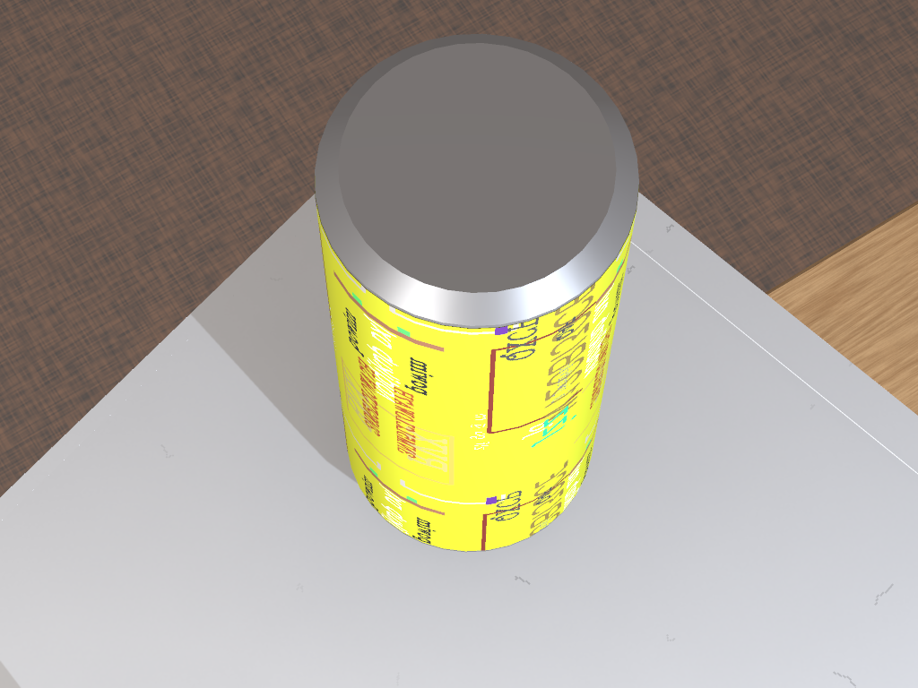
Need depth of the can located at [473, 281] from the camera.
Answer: About 355 mm
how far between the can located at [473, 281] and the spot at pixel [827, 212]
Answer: About 1435 mm
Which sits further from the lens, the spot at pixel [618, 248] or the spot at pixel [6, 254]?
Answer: The spot at pixel [6, 254]
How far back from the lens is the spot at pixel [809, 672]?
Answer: About 469 mm
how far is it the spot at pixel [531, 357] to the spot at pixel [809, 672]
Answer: About 131 mm
